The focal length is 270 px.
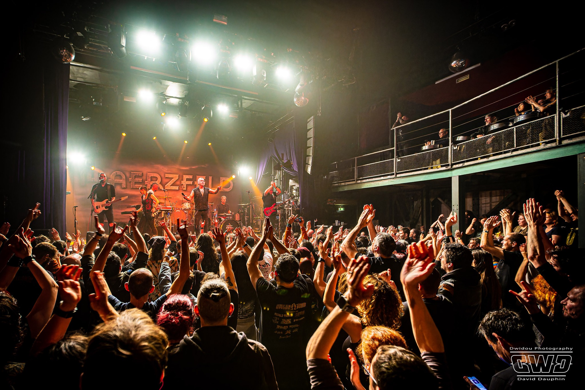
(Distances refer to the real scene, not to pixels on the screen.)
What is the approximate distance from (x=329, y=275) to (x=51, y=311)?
2.02 m

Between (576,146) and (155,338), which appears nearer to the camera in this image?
(155,338)

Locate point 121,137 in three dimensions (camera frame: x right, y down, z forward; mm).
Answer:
(-8747, -2960, 13812)

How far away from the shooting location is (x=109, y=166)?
44.6 ft

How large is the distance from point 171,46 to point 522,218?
9.25 m

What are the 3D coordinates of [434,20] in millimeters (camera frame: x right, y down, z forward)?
(4515, -5561, 8594)

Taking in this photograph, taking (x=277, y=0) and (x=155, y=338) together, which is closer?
(x=155, y=338)

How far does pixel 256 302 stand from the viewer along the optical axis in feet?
9.48

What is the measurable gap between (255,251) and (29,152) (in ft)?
23.5

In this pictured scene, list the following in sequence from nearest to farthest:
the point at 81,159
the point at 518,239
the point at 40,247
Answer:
1. the point at 40,247
2. the point at 518,239
3. the point at 81,159

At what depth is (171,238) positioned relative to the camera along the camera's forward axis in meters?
3.64

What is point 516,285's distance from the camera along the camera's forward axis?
3.04 meters

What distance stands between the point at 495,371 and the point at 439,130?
29.7ft

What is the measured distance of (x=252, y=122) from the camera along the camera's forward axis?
1561cm

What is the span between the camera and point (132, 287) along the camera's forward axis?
172cm

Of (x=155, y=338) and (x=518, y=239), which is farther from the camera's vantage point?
(x=518, y=239)

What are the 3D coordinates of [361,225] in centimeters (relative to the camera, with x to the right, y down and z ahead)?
(74, 33, 289)

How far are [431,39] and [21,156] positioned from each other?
12.2 meters

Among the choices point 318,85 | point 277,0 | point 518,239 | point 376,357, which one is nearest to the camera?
point 376,357

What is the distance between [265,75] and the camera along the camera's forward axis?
8.77m

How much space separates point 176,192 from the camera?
600 inches

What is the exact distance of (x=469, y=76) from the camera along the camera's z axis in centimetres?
941

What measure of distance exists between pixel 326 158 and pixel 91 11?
8.90 meters
